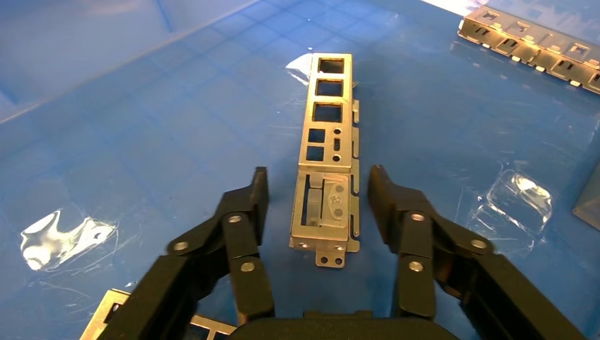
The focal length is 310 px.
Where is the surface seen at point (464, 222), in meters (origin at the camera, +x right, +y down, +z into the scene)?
(0.088, 0.026, 0.164)

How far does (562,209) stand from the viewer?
0.166 m

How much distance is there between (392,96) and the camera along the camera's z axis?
0.218 m

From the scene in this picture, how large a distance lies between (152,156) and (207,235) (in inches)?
4.22

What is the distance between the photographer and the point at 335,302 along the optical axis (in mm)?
145

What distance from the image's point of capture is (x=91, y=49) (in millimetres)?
225

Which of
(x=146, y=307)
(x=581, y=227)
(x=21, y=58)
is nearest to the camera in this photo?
(x=146, y=307)

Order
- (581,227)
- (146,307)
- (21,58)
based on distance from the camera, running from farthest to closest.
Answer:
(21,58) → (581,227) → (146,307)

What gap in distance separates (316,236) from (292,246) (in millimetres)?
20

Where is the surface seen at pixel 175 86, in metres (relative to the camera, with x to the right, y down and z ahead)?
(-0.093, -0.065, 0.228)

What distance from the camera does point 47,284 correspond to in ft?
0.502

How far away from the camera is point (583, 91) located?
0.216 m

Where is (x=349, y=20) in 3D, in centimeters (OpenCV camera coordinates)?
(4.2, -13.2, 26.5)

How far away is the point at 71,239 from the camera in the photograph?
0.544 ft

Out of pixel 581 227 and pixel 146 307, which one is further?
pixel 581 227

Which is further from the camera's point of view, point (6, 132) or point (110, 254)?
point (6, 132)

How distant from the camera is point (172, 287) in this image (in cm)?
8.8

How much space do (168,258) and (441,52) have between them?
24.4cm

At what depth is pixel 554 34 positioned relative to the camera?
23.0 cm

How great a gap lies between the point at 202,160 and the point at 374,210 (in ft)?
0.357

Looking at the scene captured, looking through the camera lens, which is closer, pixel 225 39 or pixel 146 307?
pixel 146 307

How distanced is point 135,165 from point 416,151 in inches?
6.90

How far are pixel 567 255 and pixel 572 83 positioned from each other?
13.8 cm
